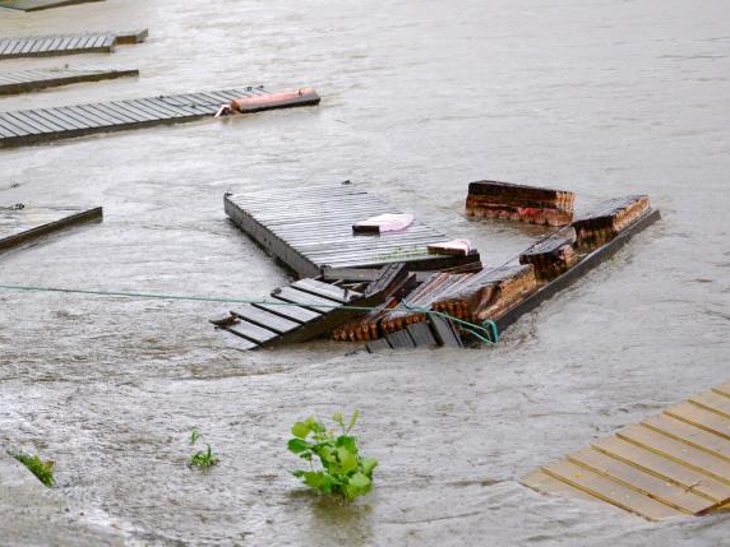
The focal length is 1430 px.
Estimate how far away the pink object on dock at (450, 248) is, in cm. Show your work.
Edges: (427, 245), (474, 248)
Actual size ≈ 34.3 cm
Size in pixels = √((474 - 427)² + (248 - 245)²) = 47 px
Distance from the camera = focal length × actual size / size in pixels = 1430 × 34.3 / 47 = 1043.6 cm
